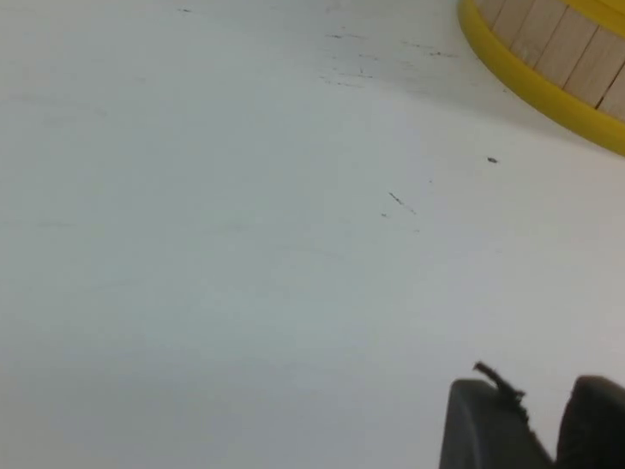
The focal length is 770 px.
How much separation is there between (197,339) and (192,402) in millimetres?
26

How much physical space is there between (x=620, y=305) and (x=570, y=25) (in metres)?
0.160

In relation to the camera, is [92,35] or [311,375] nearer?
[311,375]

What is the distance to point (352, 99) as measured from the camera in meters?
0.407

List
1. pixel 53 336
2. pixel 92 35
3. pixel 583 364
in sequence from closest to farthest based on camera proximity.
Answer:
pixel 53 336 < pixel 583 364 < pixel 92 35

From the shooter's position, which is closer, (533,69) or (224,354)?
(224,354)

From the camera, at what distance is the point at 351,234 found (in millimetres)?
329

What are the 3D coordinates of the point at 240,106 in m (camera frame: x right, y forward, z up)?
(-0.035, 0.377, 0.063)

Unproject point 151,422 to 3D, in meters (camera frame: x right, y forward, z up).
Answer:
(-0.050, 0.239, -0.059)

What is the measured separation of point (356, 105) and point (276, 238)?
0.118 meters

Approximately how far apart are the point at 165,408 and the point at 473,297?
138 mm

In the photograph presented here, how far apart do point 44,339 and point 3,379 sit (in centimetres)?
2.0

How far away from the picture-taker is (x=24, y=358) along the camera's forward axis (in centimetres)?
24.2

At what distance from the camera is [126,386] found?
246 mm

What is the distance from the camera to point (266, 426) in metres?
0.250

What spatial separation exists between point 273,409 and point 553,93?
10.58 inches

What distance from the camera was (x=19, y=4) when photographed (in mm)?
392

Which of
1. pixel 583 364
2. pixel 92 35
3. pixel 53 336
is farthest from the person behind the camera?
pixel 92 35

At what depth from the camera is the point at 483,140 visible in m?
0.410

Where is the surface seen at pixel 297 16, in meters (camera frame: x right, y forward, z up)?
(-0.009, 0.457, 0.128)

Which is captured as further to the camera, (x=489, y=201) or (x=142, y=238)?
(x=489, y=201)

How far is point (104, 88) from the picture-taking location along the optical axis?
0.359 m

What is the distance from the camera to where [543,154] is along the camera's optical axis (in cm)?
41.5
